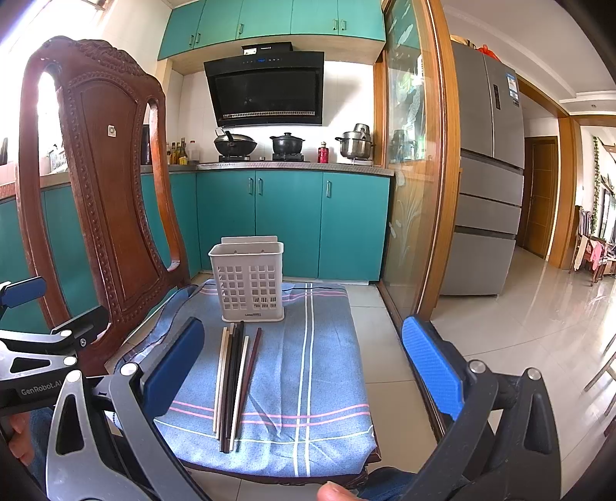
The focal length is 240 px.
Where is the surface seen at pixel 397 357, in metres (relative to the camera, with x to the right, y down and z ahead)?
(0.430, 0.492, 0.959)

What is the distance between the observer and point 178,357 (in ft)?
0.262

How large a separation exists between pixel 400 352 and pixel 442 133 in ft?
3.193

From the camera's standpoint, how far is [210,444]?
20.3cm

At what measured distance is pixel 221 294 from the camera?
0.465 m

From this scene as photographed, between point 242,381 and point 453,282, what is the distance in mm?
1549

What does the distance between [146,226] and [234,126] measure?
1.688 m

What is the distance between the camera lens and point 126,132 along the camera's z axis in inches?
13.19

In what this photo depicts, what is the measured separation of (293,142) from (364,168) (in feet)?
1.805

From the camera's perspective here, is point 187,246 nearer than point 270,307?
No

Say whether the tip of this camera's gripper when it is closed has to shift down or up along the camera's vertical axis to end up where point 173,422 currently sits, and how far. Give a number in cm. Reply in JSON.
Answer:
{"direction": "down", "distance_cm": 19.4}

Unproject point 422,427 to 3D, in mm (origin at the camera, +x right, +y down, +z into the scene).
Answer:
(420, 631, 589)

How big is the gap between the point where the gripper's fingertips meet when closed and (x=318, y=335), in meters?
0.341

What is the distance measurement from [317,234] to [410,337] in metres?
1.440

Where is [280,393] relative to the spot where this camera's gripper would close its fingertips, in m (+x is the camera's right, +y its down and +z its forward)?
(-0.036, 0.173, 0.174)

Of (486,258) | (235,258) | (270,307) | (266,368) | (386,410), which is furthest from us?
(486,258)

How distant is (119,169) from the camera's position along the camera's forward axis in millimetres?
328

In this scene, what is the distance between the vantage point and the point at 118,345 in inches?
10.82

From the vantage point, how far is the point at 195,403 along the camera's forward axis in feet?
0.862

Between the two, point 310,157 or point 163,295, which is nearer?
point 163,295

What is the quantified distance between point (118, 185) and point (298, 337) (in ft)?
1.494

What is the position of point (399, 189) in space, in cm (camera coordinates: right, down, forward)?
(57.2, -36.4, 131.8)

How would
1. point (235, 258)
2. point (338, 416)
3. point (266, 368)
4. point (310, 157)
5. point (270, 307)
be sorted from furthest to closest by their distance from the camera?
point (310, 157), point (270, 307), point (235, 258), point (266, 368), point (338, 416)

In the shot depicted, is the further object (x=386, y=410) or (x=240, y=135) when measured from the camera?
(x=240, y=135)

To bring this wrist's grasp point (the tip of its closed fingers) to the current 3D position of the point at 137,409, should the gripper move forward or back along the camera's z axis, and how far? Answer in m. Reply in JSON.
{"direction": "back", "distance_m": 0.085}

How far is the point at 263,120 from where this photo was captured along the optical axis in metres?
1.720

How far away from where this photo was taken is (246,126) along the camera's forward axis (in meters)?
1.760
